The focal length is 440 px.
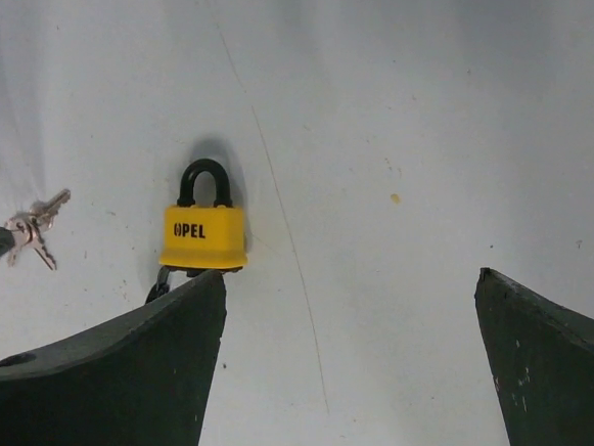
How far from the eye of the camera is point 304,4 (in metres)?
0.244

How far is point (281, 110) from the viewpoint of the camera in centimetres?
25.5

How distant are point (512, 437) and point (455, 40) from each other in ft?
0.611

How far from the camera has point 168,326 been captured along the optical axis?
0.349ft

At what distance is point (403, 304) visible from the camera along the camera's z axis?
24.1 cm

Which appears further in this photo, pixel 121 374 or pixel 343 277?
pixel 343 277

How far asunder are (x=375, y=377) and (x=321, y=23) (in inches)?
7.99

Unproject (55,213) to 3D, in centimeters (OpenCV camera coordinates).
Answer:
(-16.4, -0.6, 32.4)

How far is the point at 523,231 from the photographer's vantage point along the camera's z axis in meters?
0.214

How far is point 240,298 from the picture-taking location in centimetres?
27.9

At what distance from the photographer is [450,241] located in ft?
0.749

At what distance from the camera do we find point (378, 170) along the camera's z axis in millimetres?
239

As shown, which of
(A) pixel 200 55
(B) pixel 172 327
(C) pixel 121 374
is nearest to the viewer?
(C) pixel 121 374

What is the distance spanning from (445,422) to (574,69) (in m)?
0.200

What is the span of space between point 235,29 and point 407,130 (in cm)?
11.6

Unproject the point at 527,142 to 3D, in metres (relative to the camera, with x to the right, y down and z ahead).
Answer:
(0.116, -0.041, 0.209)

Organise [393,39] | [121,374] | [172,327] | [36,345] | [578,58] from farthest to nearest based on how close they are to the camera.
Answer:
1. [36,345]
2. [393,39]
3. [578,58]
4. [172,327]
5. [121,374]

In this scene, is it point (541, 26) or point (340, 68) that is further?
point (340, 68)

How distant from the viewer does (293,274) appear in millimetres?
264

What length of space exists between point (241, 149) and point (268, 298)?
0.297ft

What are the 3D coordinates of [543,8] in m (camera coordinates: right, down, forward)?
(0.119, -0.104, 0.200)

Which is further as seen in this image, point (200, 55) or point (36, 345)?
point (36, 345)

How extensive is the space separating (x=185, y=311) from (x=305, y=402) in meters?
0.180
